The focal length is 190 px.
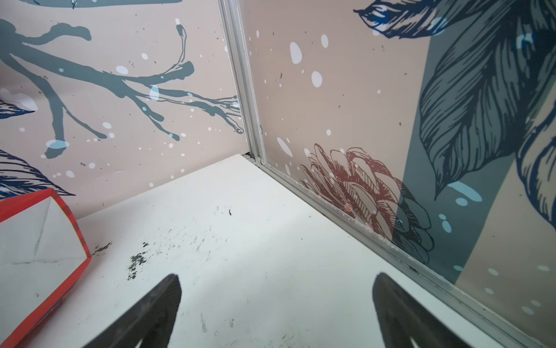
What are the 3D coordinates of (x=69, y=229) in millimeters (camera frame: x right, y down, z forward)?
(-280, 74, 262)

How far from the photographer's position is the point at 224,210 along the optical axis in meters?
0.38

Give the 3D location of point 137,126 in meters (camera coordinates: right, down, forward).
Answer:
(-0.320, -0.095, 0.445)

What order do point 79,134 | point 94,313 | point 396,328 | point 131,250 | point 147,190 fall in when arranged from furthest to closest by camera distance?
point 147,190 > point 79,134 > point 131,250 > point 94,313 > point 396,328

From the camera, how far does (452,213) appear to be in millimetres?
229

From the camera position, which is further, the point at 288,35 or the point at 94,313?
the point at 288,35

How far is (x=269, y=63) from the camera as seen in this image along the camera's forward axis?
410mm

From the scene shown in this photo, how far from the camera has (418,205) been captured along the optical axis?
0.856 feet

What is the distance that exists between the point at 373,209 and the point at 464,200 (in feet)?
0.41

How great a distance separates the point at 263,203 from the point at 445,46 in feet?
1.05

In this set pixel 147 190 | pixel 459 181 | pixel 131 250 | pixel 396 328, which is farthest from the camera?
pixel 147 190

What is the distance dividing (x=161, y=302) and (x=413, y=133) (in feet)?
0.89

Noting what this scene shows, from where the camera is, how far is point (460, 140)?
0.19 metres

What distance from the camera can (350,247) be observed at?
0.910 ft

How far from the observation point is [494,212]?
0.20 metres

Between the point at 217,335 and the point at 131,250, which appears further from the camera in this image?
the point at 131,250

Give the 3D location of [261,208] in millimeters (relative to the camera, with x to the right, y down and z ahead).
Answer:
(-30, 66, 373)

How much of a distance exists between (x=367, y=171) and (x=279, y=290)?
206 millimetres

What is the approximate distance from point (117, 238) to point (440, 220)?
20.19 inches

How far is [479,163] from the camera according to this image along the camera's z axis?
19.0 centimetres

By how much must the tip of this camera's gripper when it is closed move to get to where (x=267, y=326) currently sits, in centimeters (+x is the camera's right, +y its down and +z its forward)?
(-0.9, 10.8, 11.8)

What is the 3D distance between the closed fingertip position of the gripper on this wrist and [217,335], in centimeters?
17.6

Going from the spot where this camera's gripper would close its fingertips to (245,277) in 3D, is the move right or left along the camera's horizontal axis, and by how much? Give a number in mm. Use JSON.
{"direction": "left", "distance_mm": 42}

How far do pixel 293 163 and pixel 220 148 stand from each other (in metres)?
0.23

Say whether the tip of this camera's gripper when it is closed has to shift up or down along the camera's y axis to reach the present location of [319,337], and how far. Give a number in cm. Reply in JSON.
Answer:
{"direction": "down", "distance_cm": 10.8}

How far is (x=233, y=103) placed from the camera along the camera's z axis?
546 millimetres

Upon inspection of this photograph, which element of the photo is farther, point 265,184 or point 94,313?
point 265,184
